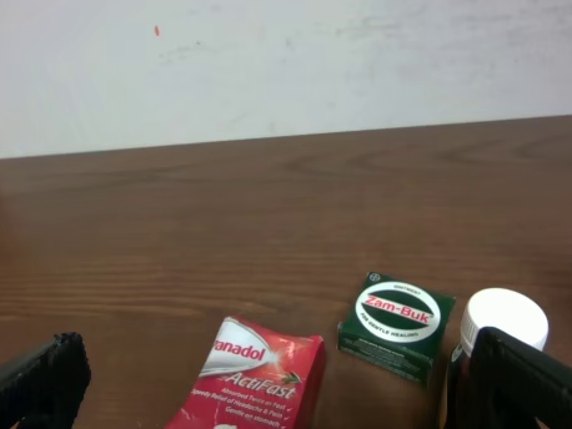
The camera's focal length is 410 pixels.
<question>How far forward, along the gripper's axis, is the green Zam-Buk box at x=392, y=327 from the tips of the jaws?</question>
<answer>13.4cm</answer>
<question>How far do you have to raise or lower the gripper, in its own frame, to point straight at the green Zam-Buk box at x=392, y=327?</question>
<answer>Down 11.6cm</answer>
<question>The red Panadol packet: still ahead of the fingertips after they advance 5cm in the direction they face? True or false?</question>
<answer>True</answer>
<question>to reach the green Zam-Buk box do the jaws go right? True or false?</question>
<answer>True</answer>
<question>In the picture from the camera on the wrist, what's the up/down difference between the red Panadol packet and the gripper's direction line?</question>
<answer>Down 12.0cm</answer>
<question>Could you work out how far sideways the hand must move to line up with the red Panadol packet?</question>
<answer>Left 0.5cm</answer>
